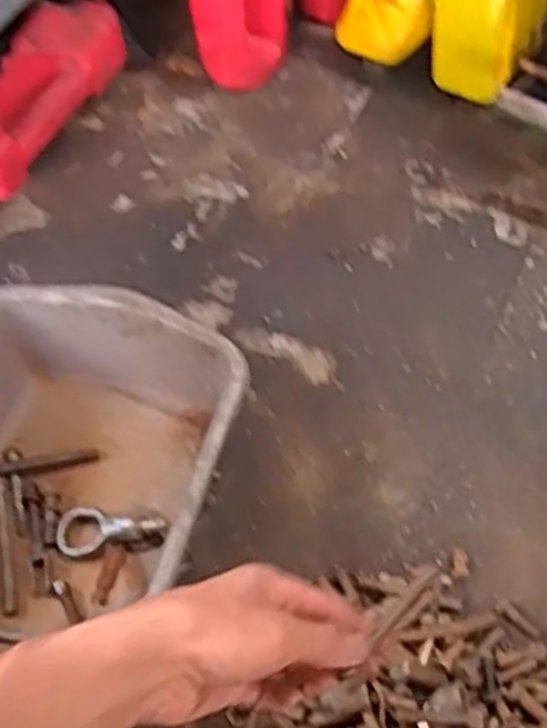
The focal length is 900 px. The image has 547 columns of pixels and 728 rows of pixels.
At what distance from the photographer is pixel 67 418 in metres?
0.874

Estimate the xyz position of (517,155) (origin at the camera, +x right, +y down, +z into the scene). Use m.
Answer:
(0.291, -0.249, 1.053)

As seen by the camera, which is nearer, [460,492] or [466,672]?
[466,672]

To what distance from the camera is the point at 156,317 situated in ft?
2.635

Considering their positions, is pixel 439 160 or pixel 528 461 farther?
pixel 439 160

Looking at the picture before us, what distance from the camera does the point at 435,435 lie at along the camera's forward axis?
0.869 metres

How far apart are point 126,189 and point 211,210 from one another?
0.335 ft

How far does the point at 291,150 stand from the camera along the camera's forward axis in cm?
106.4

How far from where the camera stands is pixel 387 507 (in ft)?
2.730

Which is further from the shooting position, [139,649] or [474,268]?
[474,268]

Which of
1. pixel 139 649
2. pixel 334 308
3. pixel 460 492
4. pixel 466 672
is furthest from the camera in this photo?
pixel 334 308

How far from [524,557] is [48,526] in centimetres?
43.3

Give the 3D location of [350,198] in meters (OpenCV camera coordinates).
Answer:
(0.090, -0.192, 1.040)

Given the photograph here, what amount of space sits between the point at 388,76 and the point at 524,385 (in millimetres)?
456

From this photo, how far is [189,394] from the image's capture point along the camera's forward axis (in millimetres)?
832

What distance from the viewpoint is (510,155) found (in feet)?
3.464

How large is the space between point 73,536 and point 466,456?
0.373 m

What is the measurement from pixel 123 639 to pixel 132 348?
0.465 m

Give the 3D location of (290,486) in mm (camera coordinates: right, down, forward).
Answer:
(17, 116, 850)

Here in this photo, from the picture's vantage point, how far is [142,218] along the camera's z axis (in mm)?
1033

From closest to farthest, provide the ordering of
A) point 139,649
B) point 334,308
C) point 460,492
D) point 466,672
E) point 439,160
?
point 139,649, point 466,672, point 460,492, point 334,308, point 439,160

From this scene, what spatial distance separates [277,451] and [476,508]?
0.645ft

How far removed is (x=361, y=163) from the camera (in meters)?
1.064
